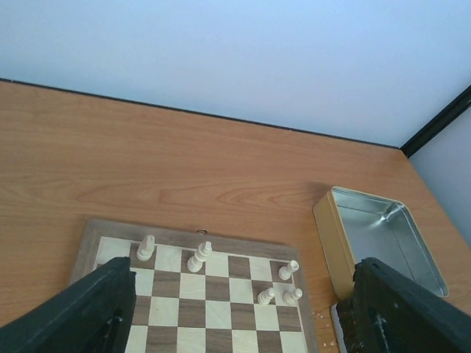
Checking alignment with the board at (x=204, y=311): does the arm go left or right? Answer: left
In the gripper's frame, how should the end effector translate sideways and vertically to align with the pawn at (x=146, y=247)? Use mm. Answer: left: 105 mm; down: 147 mm
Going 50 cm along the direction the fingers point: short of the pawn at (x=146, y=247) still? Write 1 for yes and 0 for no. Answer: 0
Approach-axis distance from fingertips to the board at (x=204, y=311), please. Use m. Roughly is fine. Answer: 0.17 m
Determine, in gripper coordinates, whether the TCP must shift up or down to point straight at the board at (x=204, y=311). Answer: down
